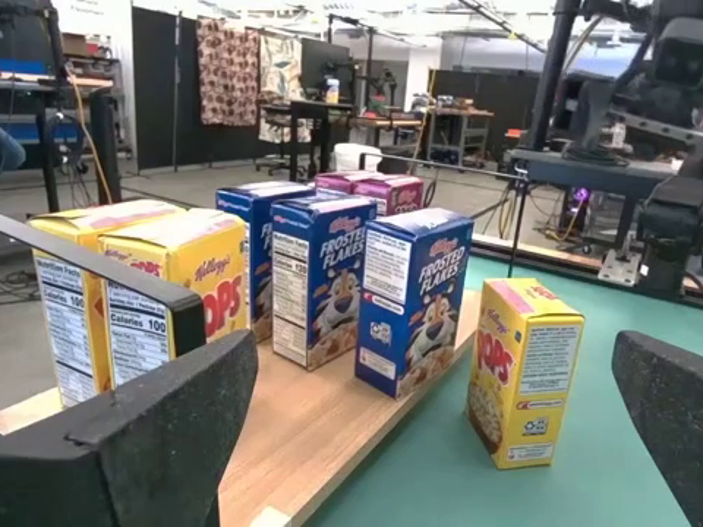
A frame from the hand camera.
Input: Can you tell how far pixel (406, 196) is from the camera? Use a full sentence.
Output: From the lens, pixel (406, 196) is about 0.456 m away.
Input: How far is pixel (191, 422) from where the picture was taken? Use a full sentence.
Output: Relative to the camera, pixel (191, 422) sits at a depth of 0.081 m.
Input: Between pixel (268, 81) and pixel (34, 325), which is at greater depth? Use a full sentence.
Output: Looking at pixel (268, 81) and pixel (34, 325), the one further back is pixel (268, 81).
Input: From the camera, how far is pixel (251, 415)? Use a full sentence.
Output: Measured from the camera, pixel (251, 415) is 0.308 m away.
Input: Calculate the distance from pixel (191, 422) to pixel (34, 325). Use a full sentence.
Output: The Euclidean distance from pixel (191, 422) to pixel (34, 325) measures 2.365 m.
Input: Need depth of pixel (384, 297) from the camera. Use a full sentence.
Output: Along the camera's viewing axis, pixel (384, 297) is 0.313 m out.
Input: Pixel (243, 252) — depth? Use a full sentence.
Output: Pixel (243, 252) is at a depth of 0.295 m.
